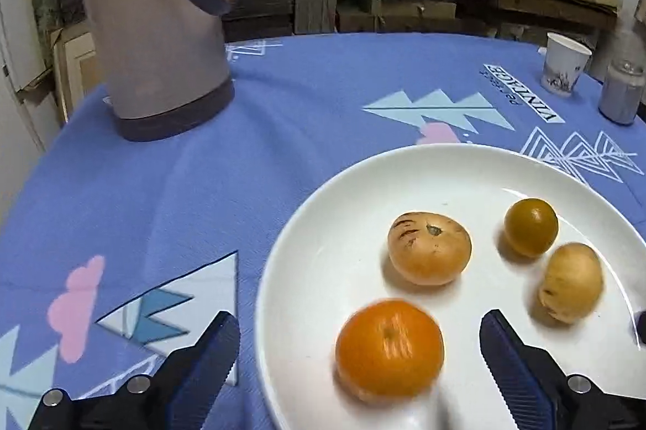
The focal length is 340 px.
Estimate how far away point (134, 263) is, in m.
0.205
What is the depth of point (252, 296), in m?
0.195
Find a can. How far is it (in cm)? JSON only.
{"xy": [620, 93], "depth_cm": 35.5}
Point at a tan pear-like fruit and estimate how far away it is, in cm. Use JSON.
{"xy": [571, 282], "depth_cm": 15.8}
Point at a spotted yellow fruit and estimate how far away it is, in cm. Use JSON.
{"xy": [429, 248], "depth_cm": 17.3}
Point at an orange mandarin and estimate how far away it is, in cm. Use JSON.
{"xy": [388, 356], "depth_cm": 12.6}
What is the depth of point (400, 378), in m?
0.124
